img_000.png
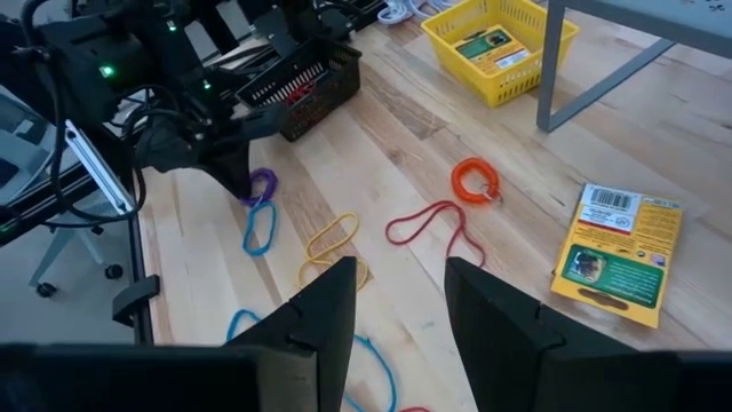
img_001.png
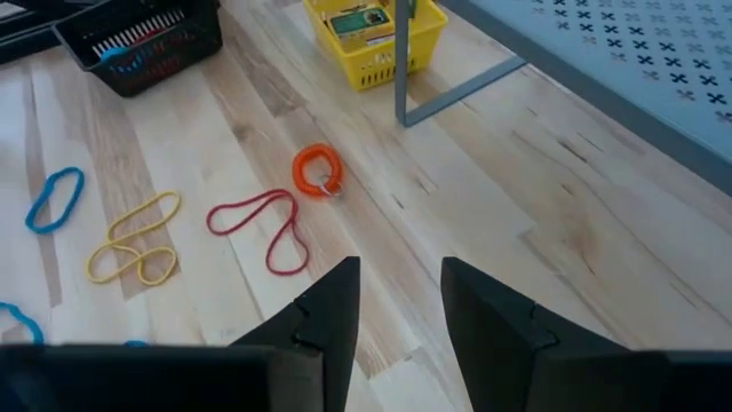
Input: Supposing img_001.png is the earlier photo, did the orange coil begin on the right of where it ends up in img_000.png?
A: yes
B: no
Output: B: no
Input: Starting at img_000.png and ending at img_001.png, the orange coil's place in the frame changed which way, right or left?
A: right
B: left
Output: B: left
